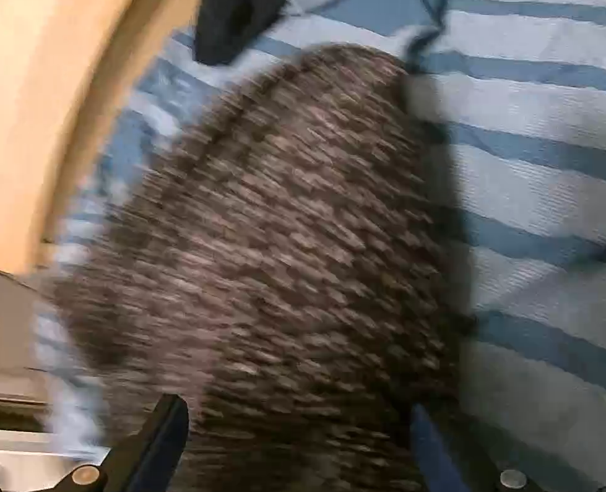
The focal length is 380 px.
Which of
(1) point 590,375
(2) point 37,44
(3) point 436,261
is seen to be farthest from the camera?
(2) point 37,44

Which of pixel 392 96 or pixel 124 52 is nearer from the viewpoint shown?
pixel 392 96

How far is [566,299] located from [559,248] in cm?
1.5

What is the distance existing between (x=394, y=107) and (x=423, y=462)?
0.111 metres

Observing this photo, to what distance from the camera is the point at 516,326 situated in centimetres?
9.7

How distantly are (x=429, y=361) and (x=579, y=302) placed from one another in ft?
0.158

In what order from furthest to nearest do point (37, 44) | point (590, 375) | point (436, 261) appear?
point (37, 44) > point (436, 261) > point (590, 375)

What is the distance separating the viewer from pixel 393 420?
98 millimetres

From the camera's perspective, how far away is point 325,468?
93 millimetres

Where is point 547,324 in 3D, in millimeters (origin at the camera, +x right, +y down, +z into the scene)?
(69, 20, 89)

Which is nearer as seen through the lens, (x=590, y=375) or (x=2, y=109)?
(x=590, y=375)

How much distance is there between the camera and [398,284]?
0.350 feet

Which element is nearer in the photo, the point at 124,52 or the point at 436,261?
the point at 436,261

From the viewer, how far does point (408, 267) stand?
10.8 cm

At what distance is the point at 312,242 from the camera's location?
0.116 m

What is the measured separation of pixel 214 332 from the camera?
0.124 metres

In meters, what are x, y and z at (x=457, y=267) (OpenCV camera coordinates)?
(0.051, 0.006, 0.117)

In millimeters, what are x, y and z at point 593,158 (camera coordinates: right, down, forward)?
(84, -28, 85)

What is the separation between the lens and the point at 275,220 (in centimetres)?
12.7

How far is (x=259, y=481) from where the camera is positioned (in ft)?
0.322

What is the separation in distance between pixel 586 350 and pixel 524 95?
0.082 m

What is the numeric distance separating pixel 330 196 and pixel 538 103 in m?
0.077

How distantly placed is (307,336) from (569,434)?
8.2cm
